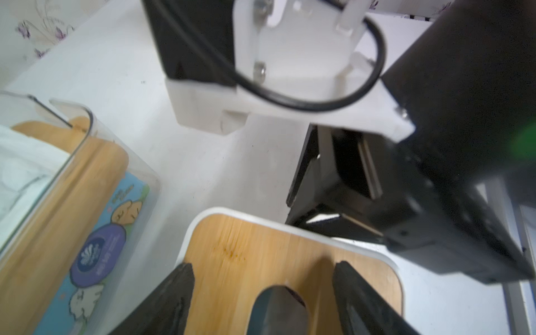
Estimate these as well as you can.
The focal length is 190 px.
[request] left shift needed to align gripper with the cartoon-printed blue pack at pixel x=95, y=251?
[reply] yes
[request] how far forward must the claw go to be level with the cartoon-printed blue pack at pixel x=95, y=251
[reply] Approximately 1.9 in.
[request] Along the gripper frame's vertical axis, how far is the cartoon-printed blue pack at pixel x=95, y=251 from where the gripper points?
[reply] Down 1.8 in.
